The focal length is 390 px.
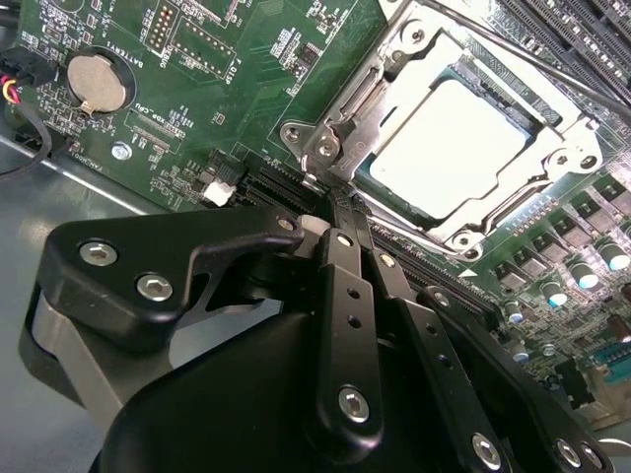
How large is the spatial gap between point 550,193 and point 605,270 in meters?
0.054

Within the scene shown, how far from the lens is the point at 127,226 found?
0.266ft

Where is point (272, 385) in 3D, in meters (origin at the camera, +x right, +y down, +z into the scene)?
(-0.007, 0.026, 0.068)

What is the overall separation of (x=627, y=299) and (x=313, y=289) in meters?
0.165

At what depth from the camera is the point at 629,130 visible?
134 millimetres

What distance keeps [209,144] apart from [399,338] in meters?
0.103

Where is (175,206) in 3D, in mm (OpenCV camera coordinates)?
(-60, -12, 171)

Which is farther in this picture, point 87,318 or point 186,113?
point 186,113

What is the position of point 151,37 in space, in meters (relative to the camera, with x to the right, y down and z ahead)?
(-0.054, -0.066, 0.129)

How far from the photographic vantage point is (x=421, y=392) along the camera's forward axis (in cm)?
7.7

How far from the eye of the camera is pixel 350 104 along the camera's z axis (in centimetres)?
13.1

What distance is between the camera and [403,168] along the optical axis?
0.465ft

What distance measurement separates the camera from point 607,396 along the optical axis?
201 millimetres

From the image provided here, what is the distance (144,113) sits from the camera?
0.477 ft

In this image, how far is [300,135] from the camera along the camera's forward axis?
0.474 feet

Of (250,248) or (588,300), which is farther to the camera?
(588,300)

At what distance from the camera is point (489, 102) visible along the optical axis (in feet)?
0.412

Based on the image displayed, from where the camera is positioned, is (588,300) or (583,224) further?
(588,300)

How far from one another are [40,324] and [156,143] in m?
0.096

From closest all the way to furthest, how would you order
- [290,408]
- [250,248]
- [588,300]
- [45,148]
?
[290,408], [250,248], [45,148], [588,300]

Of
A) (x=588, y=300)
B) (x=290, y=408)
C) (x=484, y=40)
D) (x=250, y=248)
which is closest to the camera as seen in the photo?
(x=290, y=408)

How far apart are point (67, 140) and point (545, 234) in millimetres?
197

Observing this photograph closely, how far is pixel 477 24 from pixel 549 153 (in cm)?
5.2
